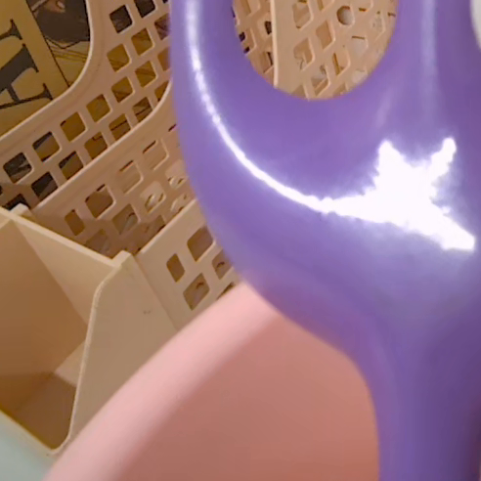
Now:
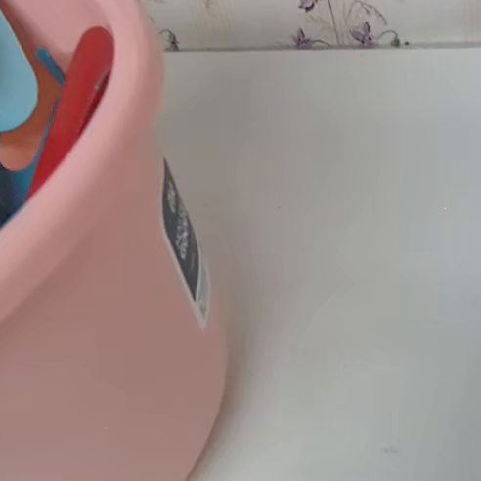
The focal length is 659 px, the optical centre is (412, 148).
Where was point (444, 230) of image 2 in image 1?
out of view
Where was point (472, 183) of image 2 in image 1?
out of view
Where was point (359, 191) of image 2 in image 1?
out of view
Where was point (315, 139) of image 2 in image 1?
out of view
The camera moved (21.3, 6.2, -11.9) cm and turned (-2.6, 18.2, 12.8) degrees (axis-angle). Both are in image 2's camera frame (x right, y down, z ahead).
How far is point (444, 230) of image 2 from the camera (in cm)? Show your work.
Match in image 1: out of view, so can't triangulate
Depth ≈ 39.5 cm
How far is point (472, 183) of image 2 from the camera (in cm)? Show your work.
Match in image 1: out of view, so can't triangulate
Depth ≈ 42.0 cm
